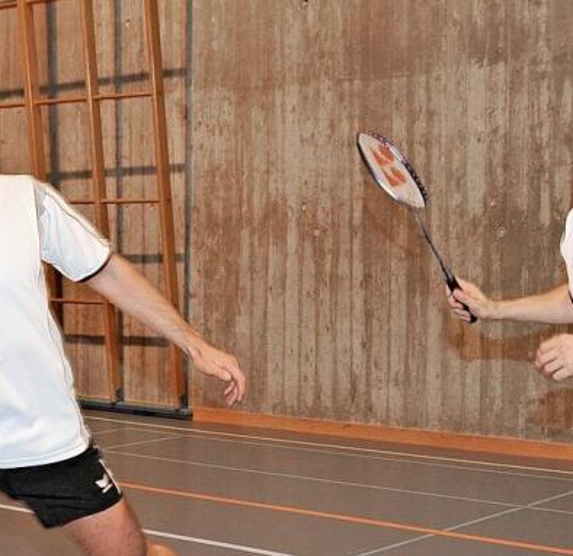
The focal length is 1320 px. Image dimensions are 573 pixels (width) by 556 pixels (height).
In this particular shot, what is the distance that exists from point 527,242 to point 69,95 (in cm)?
387

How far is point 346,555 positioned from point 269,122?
426cm

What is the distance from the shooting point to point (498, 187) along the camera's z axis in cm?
793

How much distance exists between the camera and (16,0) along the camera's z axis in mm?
9845

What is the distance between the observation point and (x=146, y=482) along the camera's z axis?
267 inches

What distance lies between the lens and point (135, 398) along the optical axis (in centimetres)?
967

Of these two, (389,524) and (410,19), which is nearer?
(389,524)

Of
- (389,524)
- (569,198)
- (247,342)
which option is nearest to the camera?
(389,524)

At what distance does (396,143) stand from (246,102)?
3.99ft

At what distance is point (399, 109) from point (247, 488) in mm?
2830

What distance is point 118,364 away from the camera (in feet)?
31.9

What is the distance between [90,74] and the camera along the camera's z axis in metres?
9.42

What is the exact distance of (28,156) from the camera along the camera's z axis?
10205 millimetres

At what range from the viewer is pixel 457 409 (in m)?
8.15

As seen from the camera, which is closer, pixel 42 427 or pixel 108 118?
pixel 42 427

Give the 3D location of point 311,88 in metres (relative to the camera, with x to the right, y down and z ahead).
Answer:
(0.16, -1.24, 8.70)

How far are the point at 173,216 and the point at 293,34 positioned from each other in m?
1.58

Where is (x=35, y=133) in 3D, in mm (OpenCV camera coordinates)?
(-1862, -1075, 9747)

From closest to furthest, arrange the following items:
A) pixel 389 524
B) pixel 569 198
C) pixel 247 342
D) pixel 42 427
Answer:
pixel 42 427, pixel 389 524, pixel 569 198, pixel 247 342

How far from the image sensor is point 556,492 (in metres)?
6.63

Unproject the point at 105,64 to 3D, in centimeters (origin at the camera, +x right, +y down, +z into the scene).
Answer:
(-133, -157, 971)

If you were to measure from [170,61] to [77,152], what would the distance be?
108 cm
